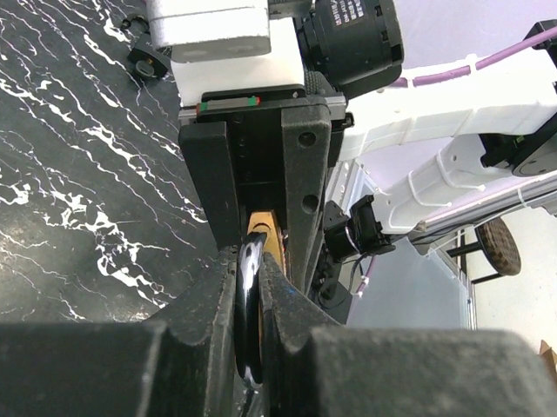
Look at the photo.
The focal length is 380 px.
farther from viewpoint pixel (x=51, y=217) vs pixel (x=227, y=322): pixel (x=51, y=217)
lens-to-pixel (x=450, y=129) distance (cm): 33
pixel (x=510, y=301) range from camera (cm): 235
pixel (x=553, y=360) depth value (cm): 203
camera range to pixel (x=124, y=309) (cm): 39
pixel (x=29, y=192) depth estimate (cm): 37
